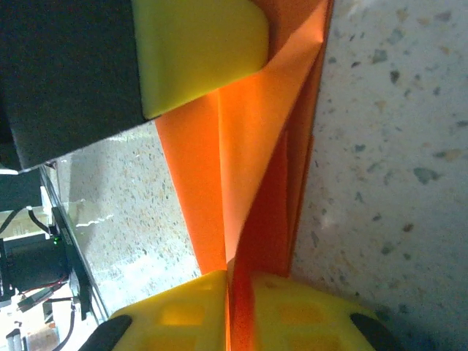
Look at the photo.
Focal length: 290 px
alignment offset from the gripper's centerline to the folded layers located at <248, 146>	0.003 m right; 0.042 m up
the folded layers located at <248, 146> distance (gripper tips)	0.045 m
